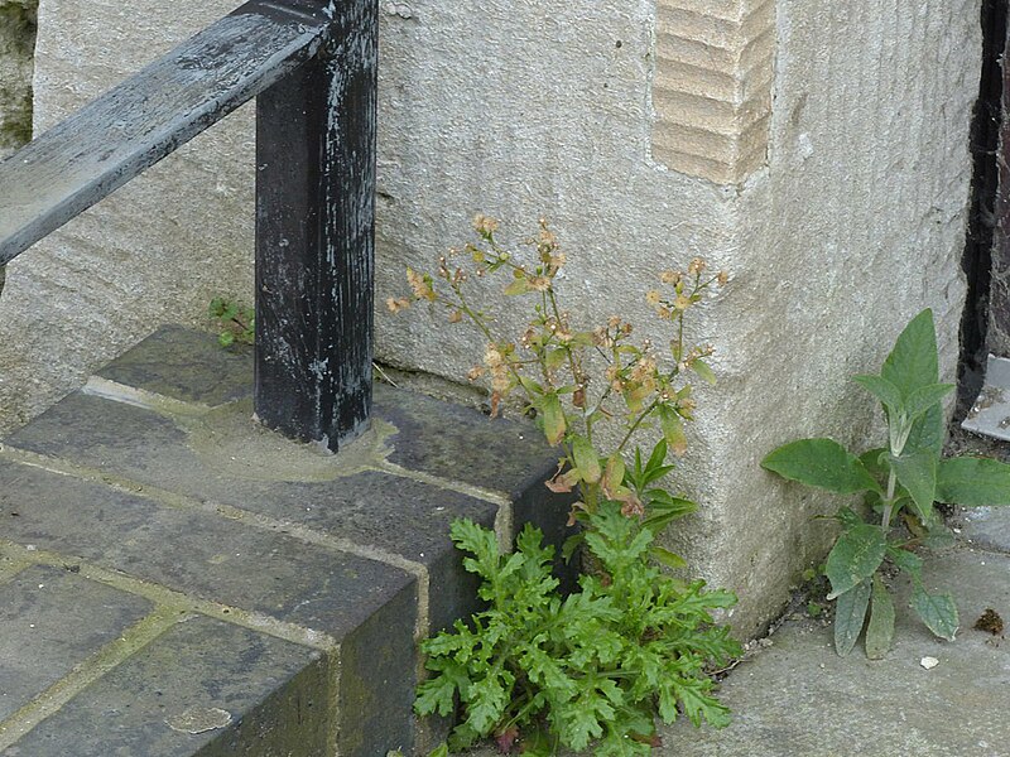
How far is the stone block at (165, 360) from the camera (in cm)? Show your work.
Endpoints: (116, 357), (251, 392)
Actual span ≈ 24.6 cm
Apparent span = √((251 - 116)² + (392 - 357)²) = 139 px
Focal length ≈ 1610 px
Distance from the camera = focal length × actual span / apparent span = 1610 × 24.6 / 139 = 284.9 cm
